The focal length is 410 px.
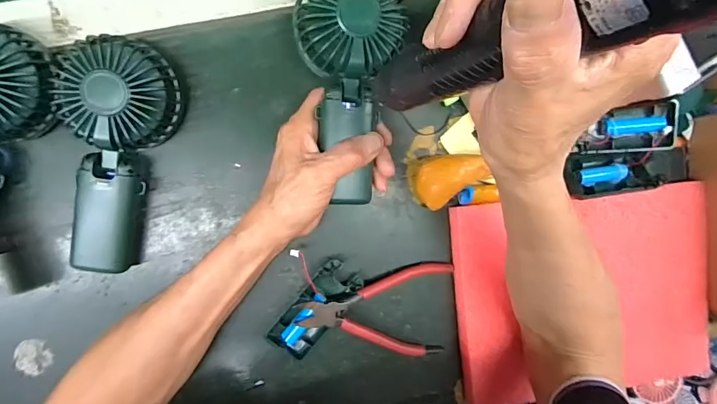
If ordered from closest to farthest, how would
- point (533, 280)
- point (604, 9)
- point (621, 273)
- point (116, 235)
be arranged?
point (604, 9)
point (533, 280)
point (116, 235)
point (621, 273)

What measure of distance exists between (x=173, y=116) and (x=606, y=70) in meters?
0.305

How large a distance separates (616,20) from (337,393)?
37.3 cm

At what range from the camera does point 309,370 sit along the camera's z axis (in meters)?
0.383

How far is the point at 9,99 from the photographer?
0.298 meters

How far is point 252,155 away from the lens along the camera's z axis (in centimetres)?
36.7

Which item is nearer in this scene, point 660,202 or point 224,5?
point 224,5

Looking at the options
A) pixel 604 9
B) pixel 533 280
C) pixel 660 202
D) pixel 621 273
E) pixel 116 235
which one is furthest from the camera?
pixel 621 273

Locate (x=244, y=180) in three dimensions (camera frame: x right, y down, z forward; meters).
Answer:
(-0.102, -0.019, 0.367)

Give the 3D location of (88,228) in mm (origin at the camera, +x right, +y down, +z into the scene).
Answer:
(-215, 21, 329)

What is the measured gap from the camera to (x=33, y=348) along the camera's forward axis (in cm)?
34.9

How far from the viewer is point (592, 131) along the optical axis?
1.271 feet

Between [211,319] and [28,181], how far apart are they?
0.646ft

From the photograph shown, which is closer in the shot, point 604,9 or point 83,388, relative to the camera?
point 604,9

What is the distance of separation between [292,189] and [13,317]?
0.906 ft

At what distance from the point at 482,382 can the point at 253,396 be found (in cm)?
21.2

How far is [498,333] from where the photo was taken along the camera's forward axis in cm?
37.9

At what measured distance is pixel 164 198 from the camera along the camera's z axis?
0.357 meters

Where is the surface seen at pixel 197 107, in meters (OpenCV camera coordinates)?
(-0.138, -0.080, 0.351)

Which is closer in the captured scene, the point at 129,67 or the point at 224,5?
the point at 129,67

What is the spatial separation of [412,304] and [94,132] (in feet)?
1.003

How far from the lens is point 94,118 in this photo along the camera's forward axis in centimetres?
30.6

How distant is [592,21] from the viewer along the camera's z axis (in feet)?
0.425
